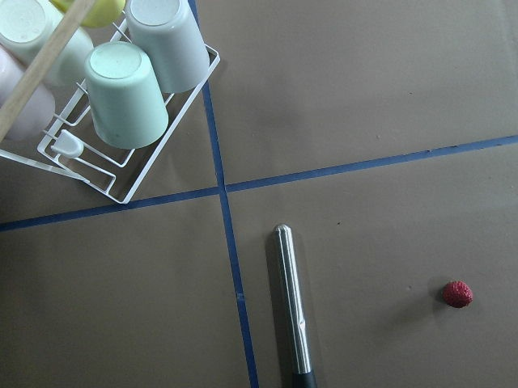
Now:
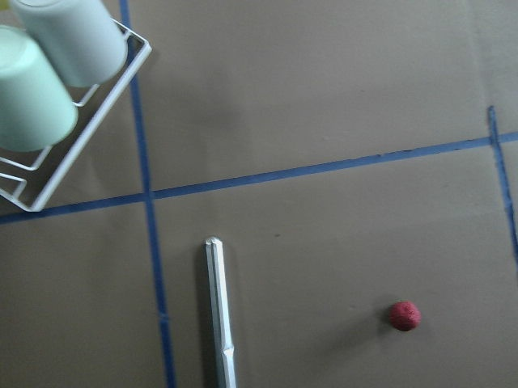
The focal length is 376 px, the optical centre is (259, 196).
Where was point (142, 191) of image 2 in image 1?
[217, 185]
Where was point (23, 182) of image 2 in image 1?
[114, 177]
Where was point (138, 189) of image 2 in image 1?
[214, 183]
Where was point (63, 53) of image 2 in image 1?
[168, 65]
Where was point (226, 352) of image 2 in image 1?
[300, 325]
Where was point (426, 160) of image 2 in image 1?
[472, 153]
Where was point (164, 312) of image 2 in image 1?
[241, 292]
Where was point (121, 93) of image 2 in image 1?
[194, 98]
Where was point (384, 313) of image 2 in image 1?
[438, 292]
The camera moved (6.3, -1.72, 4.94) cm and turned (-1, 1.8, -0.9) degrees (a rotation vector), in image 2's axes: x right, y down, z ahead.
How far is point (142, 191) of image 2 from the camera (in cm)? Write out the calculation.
Match in image 1: (217, 185)
Lens distortion: small
Without the rotation = (217, 185) rotated by (1, -1.8, 0.9) degrees = (205, 178)
Parallax in x = 205 − 142 = 63 px
Pixels from centre = 205 − 259 = -54 px
Depth = (focal length × move right − pixels from centre × move ahead) / parallax = (376 × 6.3 − (-54) × 4.94) / 63 = (2368.8 − (-266.76)) / 63 = 2635.56 / 63 = 41.8 cm
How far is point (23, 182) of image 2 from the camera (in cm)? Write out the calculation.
Match in image 1: (114, 177)
Lens distortion: small
Without the rotation = (114, 177) rotated by (1, -1.8, 0.9) degrees = (100, 168)
Parallax in x = 100 − 23 = 77 px
Pixels from centre = 100 − 259 = -159 px
Depth = (focal length × move right − pixels from centre × move ahead) / parallax = (376 × 6.3 − (-159) × 4.94) / 77 = (2368.8 − (-785.46)) / 77 = 3154.26 / 77 = 41.0 cm
